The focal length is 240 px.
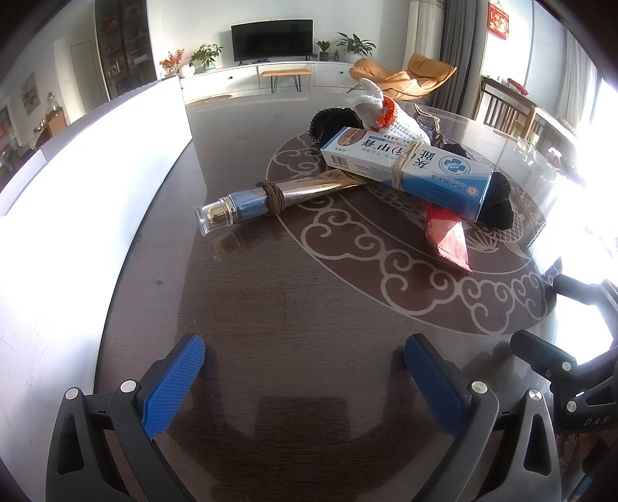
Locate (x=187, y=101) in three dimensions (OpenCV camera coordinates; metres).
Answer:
(-1.340, -1.937, 2.021)

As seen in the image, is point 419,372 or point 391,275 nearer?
point 419,372

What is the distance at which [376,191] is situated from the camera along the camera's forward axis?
0.189m

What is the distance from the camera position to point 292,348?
11.5 centimetres

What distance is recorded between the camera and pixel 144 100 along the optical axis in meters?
0.141

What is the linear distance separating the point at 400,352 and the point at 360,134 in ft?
0.582

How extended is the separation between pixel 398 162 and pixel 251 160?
5.66 inches

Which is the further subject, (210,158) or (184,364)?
(210,158)

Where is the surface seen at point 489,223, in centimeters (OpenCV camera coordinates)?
(17.4, -4.2, 16.8)

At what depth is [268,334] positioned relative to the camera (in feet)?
0.390

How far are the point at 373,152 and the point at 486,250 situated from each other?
0.123 meters

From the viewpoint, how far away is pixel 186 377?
84mm

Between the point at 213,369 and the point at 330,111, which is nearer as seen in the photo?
the point at 213,369

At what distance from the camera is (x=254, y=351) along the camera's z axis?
114 millimetres

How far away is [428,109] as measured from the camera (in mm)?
398

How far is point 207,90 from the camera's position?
1.964 m

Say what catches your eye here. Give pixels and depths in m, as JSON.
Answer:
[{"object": "blue box", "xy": [406, 170], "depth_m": 0.146}, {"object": "cosmetic tube", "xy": [251, 203], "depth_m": 0.148}]

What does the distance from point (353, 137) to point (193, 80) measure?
2.878m
